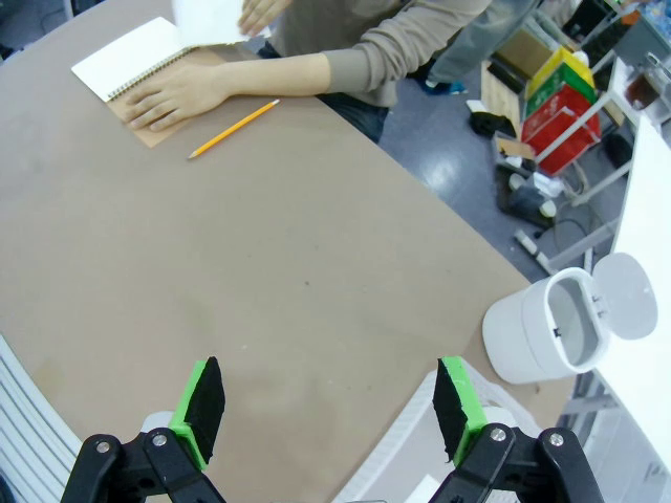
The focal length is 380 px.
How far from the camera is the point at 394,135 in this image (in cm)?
178.3

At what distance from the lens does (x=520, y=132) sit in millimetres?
2048

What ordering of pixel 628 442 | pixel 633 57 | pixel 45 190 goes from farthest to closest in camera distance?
pixel 633 57 → pixel 628 442 → pixel 45 190

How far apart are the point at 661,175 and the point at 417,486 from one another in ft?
4.073

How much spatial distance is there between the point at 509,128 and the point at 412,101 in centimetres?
60.6

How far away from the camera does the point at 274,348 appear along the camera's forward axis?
1.462 ft

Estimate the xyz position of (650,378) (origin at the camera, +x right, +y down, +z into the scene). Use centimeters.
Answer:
(67.4, 25.5, 59.0)

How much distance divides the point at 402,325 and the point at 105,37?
0.744 m

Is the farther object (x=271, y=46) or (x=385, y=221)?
(x=271, y=46)

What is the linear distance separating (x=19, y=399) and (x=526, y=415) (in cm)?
75.6

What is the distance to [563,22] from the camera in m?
2.255

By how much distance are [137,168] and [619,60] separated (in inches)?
95.43

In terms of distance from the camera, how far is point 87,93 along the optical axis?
1.637 ft

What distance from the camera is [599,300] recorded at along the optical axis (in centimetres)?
43.4

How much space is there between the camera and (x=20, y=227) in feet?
1.320

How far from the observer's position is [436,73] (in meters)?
1.891

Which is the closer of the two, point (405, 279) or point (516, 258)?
point (405, 279)

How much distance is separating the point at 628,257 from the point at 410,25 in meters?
0.481

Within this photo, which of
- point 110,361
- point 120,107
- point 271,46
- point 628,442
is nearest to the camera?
point 110,361

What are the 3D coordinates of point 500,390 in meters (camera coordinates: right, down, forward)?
(0.200, 0.159, 0.419)

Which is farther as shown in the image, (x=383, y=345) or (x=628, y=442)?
(x=628, y=442)

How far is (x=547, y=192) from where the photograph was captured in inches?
64.87

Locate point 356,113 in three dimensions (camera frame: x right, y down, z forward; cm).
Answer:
(4.6, -33.5, 83.0)
